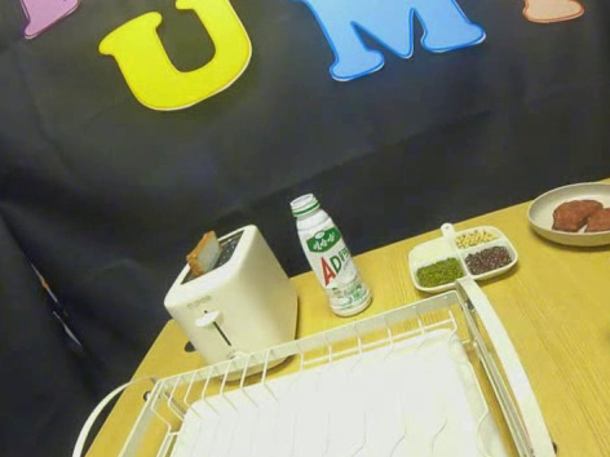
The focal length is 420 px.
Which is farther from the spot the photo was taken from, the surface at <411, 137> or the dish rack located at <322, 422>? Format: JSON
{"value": "surface at <411, 137>"}

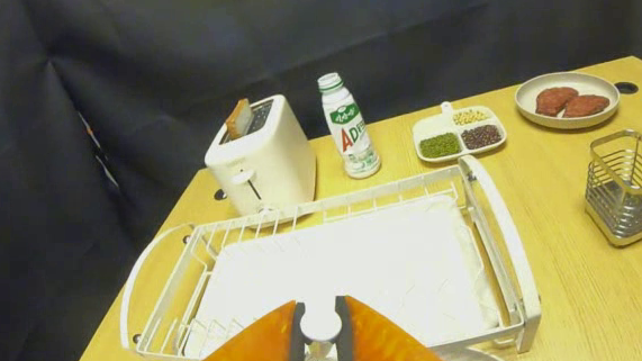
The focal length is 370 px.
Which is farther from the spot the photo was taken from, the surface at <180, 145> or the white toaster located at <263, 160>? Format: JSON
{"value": "surface at <180, 145>"}

